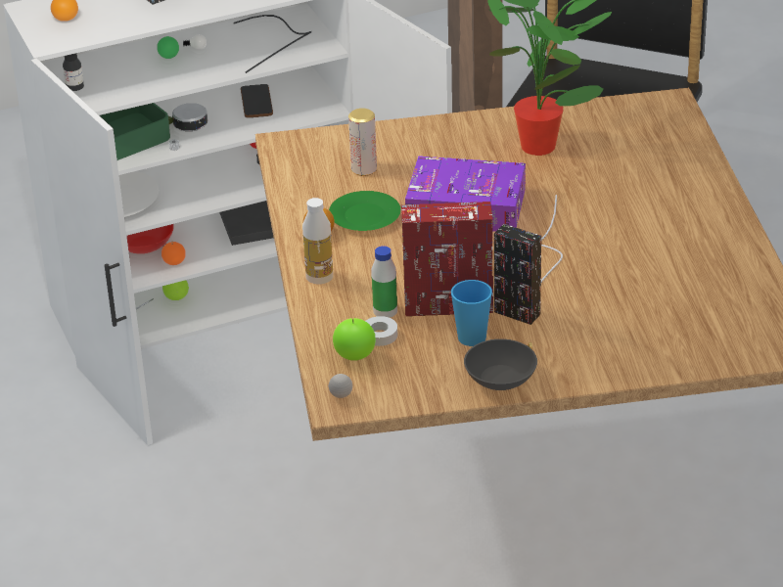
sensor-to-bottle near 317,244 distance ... 3.98 m.
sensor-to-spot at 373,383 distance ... 3.79 m.
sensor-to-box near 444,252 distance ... 3.86 m.
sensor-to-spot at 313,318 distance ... 3.95 m.
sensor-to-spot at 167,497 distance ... 4.90 m.
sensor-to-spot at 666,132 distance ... 4.44 m.
